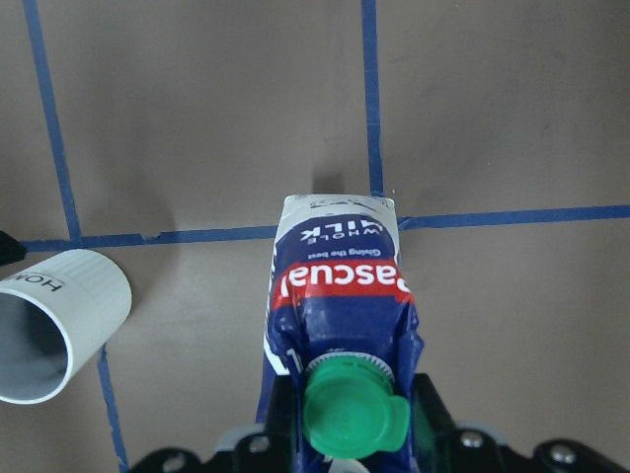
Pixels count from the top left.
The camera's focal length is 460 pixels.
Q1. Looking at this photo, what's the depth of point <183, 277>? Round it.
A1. Maybe 15 in.

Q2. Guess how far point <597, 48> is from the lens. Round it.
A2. 12 in, roughly.

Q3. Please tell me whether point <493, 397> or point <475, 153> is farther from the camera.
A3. It's point <493, 397>.

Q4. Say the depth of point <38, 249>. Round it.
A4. Approximately 15 in.

